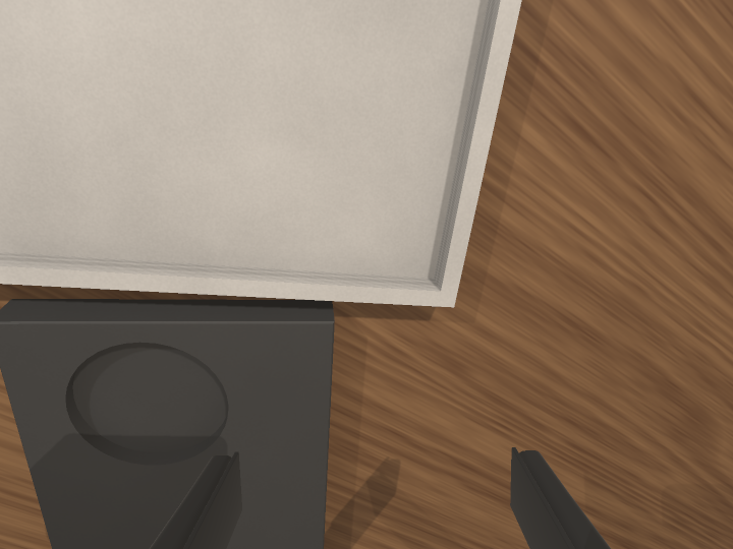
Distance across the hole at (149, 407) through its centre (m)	0.047
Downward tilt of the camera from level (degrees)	64
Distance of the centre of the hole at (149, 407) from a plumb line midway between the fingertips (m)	0.064
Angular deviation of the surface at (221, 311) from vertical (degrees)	0
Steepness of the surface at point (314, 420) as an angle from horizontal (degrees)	0
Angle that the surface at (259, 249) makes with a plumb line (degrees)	90
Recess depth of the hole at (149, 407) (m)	0.005
